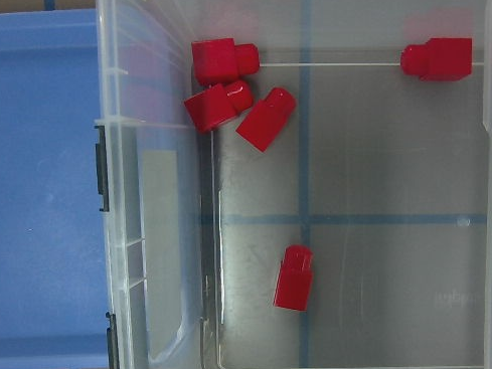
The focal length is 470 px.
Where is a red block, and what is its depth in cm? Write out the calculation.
Position in the image: (443, 58)
Endpoints: (400, 59), (471, 59)
Span in the image = 471 - 400 = 71 px
True span ≈ 6.0 cm
Distance = focal length * true span / span in the image = 470 * 6.0 / 71 = 39.7 cm
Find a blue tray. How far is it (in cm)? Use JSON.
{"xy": [29, 292], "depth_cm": 46.9}
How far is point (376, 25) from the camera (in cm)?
43.0
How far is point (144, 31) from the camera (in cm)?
31.6
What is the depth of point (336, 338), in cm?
47.8
